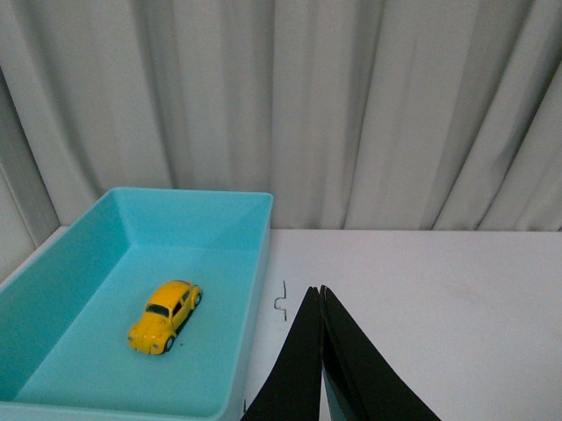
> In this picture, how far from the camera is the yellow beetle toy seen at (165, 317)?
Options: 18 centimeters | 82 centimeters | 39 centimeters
39 centimeters
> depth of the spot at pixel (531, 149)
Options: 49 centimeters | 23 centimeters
49 centimeters
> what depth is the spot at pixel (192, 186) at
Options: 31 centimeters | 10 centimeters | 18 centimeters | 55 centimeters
55 centimeters
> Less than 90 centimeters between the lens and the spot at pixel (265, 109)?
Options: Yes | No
Yes
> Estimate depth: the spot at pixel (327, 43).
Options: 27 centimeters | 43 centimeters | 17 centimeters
43 centimeters
